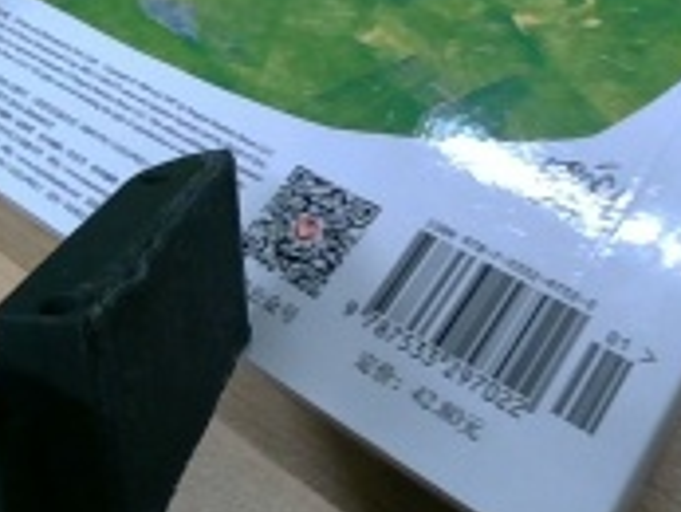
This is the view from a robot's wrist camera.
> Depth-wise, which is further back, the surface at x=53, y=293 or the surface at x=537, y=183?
Of the surface at x=53, y=293 and the surface at x=537, y=183, the more remote from the camera is the surface at x=537, y=183.
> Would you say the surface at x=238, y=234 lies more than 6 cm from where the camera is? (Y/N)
Y
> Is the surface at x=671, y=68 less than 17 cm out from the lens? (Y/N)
Y
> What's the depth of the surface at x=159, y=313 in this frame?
Judging by eye, the surface at x=159, y=313 is 7.6 cm from the camera.
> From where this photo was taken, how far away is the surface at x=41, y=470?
The distance between the camera and the surface at x=41, y=470 comes out to 7.1 cm.
